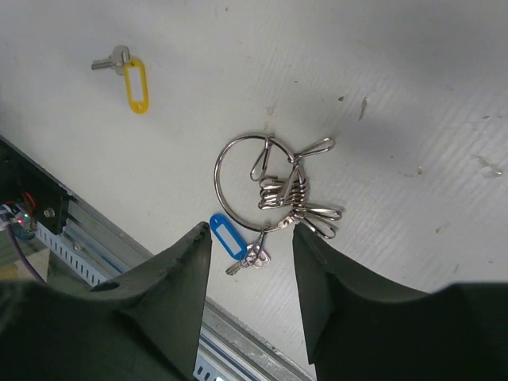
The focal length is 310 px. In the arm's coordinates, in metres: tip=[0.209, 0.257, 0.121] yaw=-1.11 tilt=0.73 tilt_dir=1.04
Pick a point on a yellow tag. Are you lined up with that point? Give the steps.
Yellow tag: at (135, 67)
Where the gripper would land if lowered vertically: (312, 181)
Offset right in the picture ≈ -0.170 m
Offset up in the picture ≈ 0.089 m
Picture right, in the arm's axes = (cos(yaw), sin(yaw)) = (cos(-1.11), sin(-1.11)) = (0.445, -0.896)
Picture up, in the arm's axes = (-sin(yaw), cos(yaw)) = (0.896, 0.445)
Move = offset right × picture right + offset up × picture up = -0.170 × (0.445, -0.896) + 0.089 × (0.896, 0.445) = (0.004, 0.192) m
New position = tip + move = (0.209, 0.257) + (0.004, 0.192) = (0.213, 0.449) m
Length of the move = √(0.004² + 0.192²) = 0.192 m
Lined up (within 0.02 m)? 0.192 ≥ 0.02, so no
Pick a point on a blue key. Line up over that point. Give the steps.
Blue key: at (221, 225)
Where the gripper would land if lowered vertically: (312, 181)
Offset right in the picture ≈ -0.083 m
Offset up in the picture ≈ -0.051 m
Picture right, in the arm's axes = (cos(yaw), sin(yaw)) = (cos(-1.11), sin(-1.11)) = (0.445, -0.896)
Picture up, in the arm's axes = (-sin(yaw), cos(yaw)) = (0.896, 0.445)
Move = offset right × picture right + offset up × picture up = -0.083 × (0.445, -0.896) + (-0.051) × (0.896, 0.445) = (-0.083, 0.052) m
New position = tip + move = (0.209, 0.257) + (-0.083, 0.052) = (0.126, 0.309) m
Length of the move = √((-0.083)² + 0.052²) = 0.098 m
Lined up before the move (within 0.02 m)? 0.098 ≥ 0.02, so no
